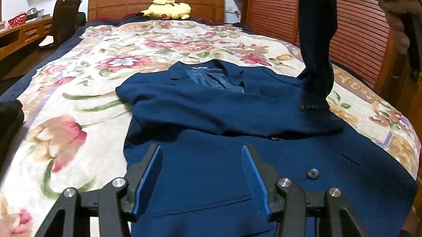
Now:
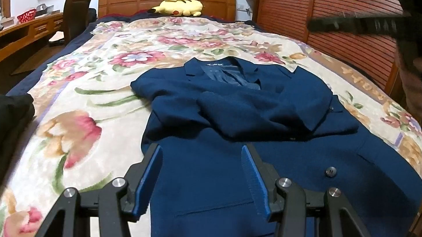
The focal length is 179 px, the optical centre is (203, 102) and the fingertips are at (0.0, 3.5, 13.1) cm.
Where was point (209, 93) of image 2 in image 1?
[192, 96]
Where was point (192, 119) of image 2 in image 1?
[170, 122]
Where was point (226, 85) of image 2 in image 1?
[210, 88]
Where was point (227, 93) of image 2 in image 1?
[211, 96]
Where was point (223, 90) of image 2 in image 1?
[206, 93]
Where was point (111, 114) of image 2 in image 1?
[96, 119]
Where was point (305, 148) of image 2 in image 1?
[289, 149]
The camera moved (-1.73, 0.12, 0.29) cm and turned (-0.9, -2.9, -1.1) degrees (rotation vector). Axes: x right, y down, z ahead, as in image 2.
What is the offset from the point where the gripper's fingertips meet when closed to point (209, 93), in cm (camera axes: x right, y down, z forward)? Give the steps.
In image 1: (192, 96)
Lens distortion: small
Corrected for the turn = (192, 96) rotated by (0.9, 2.9, 1.1) degrees = (201, 93)
Parallax in x = 201 - 209 = -8 px, too small to triangulate
Depth: about 27.2 cm
Right of the camera = (x - centre x) * depth / focal length = (209 - 203) * 27.2 / 179 = 0.9 cm
Down from the camera = (y - centre y) * depth / focal length = (93 - 102) * 27.2 / 179 = -1.4 cm
From the fingertips = (right, down, depth) - fingertips = (0.9, -1.4, 27.2) - (0.0, 3.5, 13.1) = (0.9, -4.9, 14.1) cm
Between the fingers? no
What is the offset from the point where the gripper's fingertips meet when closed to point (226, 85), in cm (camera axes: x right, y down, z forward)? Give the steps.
In image 1: (210, 88)
Lens distortion: small
Corrected for the turn = (210, 88) rotated by (0.9, 2.9, 1.1) degrees = (219, 85)
Parallax in x = 219 - 226 = -7 px, too small to triangulate
Depth: about 38.4 cm
Right of the camera: about 5.1 cm
Down from the camera: about -3.7 cm
From the fingertips = (right, down, depth) - fingertips = (5.1, -3.7, 38.4) - (0.0, 3.5, 13.1) = (5.1, -7.2, 25.3) cm
Between the fingers? no
